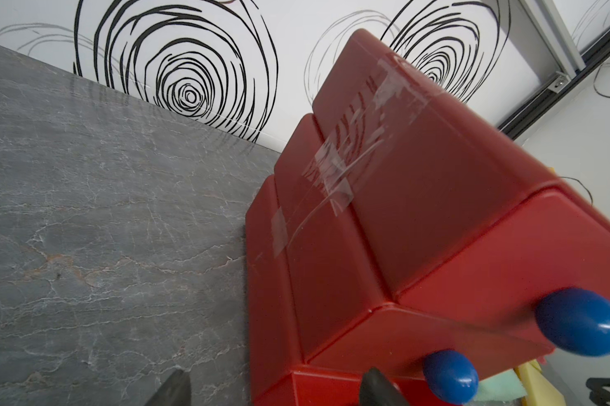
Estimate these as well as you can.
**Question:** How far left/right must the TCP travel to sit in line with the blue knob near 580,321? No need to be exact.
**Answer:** 14 cm right

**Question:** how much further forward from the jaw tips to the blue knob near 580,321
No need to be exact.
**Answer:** 3 cm

